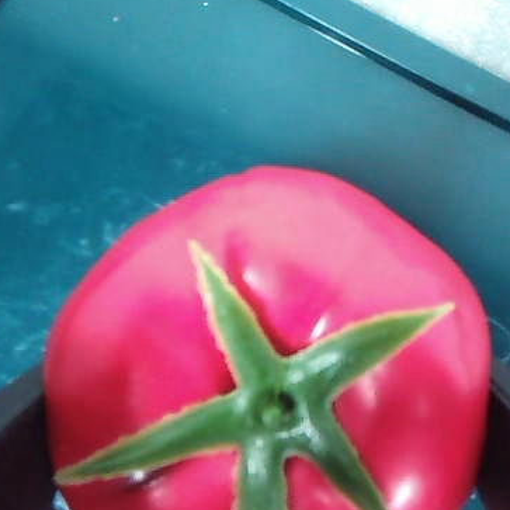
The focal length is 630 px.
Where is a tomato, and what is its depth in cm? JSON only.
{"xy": [267, 365], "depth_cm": 8.2}
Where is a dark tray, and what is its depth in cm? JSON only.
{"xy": [117, 56], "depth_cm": 16.9}
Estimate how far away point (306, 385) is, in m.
0.081
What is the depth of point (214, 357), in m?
0.084
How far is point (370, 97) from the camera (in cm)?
16.4
